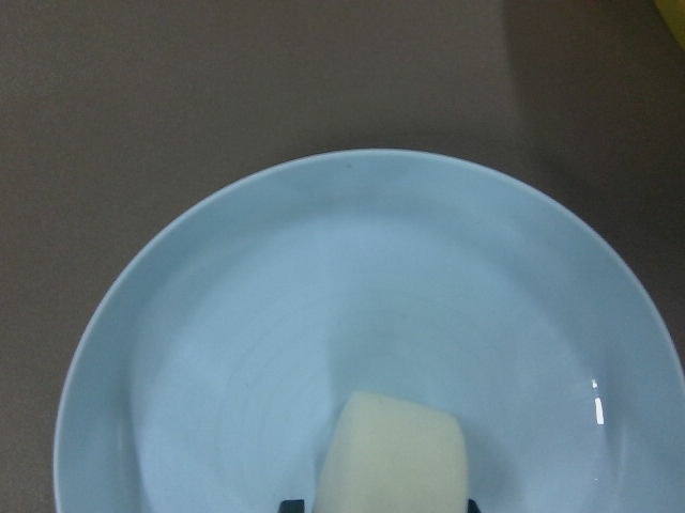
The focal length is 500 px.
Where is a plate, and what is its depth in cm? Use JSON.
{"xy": [410, 275], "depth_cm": 15.8}
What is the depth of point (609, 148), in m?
0.161
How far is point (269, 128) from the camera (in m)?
0.158
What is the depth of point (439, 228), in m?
0.155
